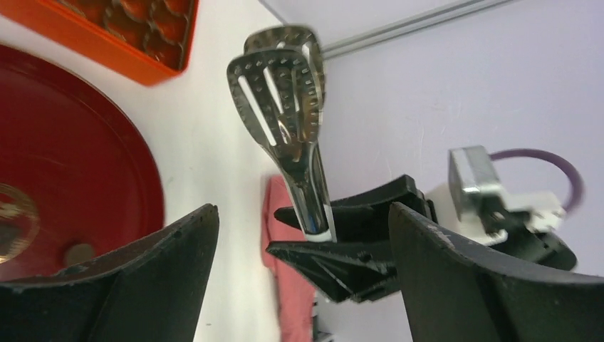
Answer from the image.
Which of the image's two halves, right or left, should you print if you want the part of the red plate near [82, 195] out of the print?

Right.

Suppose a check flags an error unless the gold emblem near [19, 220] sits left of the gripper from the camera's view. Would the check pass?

Yes.

